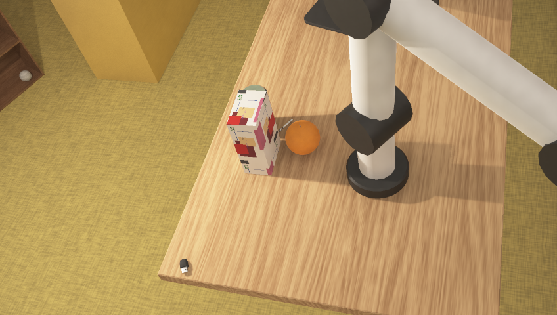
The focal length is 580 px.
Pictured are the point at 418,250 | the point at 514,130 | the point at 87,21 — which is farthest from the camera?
the point at 87,21

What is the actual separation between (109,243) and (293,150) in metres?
1.218

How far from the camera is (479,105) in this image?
1.330 m

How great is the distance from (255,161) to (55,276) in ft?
4.221

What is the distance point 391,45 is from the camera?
0.928m

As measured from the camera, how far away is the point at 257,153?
125.6 centimetres

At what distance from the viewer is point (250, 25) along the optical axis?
289.9cm

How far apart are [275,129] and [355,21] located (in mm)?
494

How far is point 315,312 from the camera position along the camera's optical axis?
1923 mm

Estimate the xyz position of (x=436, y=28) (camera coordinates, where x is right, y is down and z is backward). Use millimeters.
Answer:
(229, -187, -834)

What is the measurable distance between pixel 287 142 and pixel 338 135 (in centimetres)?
13.1

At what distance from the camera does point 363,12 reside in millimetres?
829

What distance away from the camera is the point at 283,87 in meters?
1.478

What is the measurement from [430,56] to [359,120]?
0.232 m

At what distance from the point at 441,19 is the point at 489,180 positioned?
1.604 ft

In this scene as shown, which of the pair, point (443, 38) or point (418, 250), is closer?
point (443, 38)

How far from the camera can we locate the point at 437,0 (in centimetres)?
140.7

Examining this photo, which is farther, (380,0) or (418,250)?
(418,250)

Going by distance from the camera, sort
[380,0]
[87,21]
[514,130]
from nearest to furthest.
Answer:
[380,0] < [514,130] < [87,21]

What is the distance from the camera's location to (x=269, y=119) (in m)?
1.268

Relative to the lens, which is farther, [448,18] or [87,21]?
[87,21]

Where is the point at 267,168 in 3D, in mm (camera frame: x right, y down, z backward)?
(-26, 24, -1294)

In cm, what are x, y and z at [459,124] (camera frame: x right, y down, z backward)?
(41.1, -7.5, -130.8)
